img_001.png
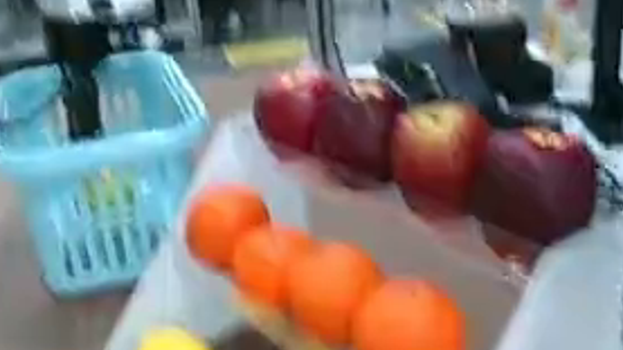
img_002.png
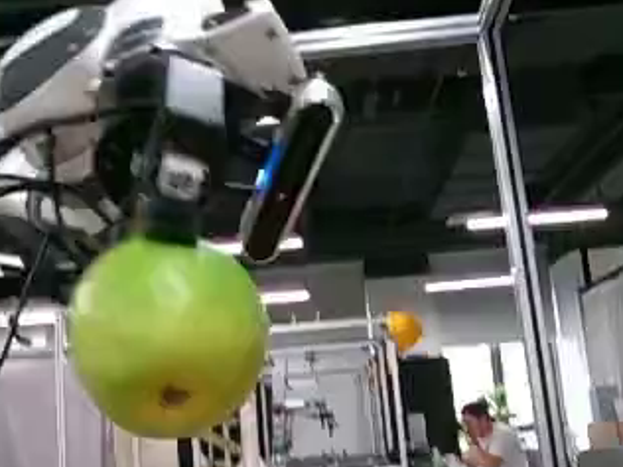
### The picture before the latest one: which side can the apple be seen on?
Right

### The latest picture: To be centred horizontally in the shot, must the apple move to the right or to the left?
Right

